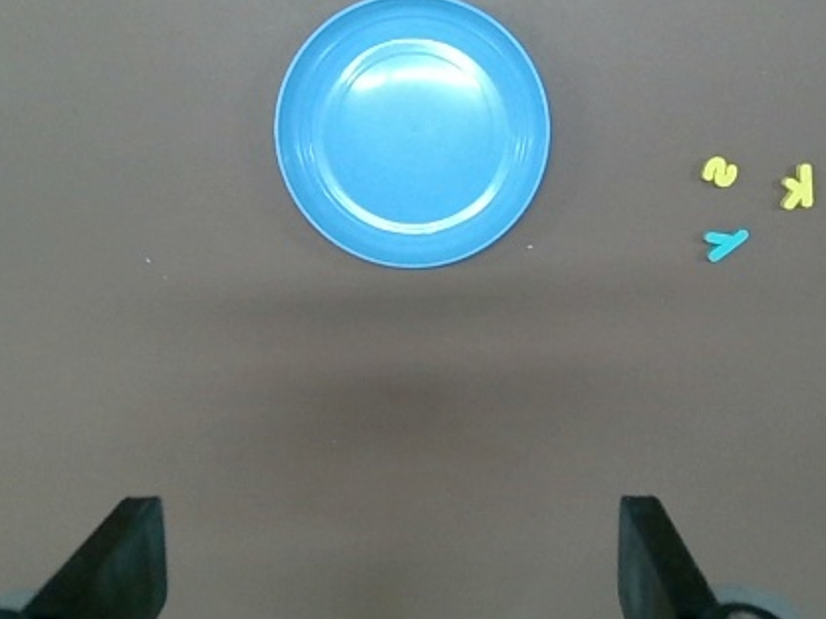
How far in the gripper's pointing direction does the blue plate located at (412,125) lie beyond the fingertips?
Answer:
41.1 cm
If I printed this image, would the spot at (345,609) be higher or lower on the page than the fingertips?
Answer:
lower
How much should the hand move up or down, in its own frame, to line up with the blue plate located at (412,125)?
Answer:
up: 9.8 cm
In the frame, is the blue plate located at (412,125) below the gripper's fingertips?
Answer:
no
